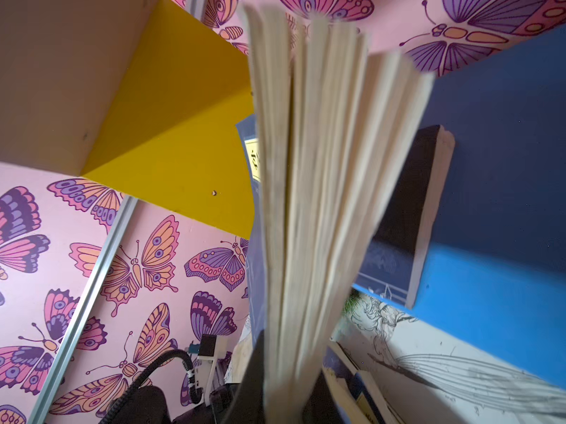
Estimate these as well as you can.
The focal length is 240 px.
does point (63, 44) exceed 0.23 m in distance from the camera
No
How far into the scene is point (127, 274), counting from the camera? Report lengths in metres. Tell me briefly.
Around 0.614 m.
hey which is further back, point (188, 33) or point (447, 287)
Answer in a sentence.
Point (188, 33) is further.
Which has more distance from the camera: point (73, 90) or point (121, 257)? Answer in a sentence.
Point (121, 257), it's more distant.
